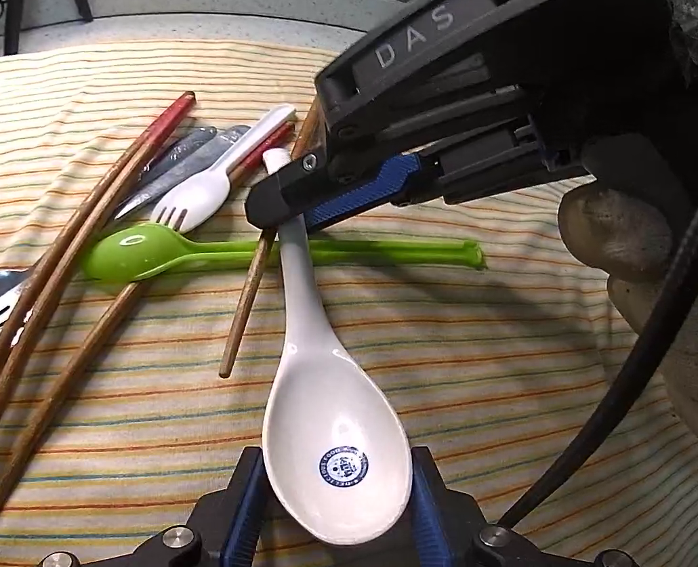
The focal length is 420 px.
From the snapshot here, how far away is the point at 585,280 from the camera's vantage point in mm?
228

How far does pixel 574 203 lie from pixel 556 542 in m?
0.132

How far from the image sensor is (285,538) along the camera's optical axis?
108mm

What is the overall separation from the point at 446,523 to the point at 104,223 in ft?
0.507

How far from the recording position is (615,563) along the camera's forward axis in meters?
0.055

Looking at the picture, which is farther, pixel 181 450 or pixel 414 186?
pixel 414 186

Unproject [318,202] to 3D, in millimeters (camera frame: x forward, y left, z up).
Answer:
(141, 10, 28)

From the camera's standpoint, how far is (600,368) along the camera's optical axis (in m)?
0.190

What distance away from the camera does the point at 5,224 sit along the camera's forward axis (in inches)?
5.37

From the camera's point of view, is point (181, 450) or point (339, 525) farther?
point (181, 450)

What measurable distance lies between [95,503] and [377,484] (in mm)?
85

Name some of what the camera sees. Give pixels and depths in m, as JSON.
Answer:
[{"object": "metal fork", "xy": [3, 313], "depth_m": 0.112}, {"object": "striped cloth", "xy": [480, 374], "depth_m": 0.164}, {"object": "green plastic spoon", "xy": [141, 253], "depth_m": 0.139}, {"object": "white spork", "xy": [202, 202], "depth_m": 0.160}, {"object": "white ceramic soup spoon", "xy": [335, 463], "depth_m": 0.107}]

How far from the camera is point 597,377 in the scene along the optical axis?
18.6 cm

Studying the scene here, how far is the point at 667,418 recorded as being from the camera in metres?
0.195

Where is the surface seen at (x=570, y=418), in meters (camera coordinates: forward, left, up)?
(0.166, -0.104, -0.059)

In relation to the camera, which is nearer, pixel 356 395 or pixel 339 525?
pixel 339 525

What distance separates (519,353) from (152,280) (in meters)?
0.158

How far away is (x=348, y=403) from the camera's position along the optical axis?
12.1cm
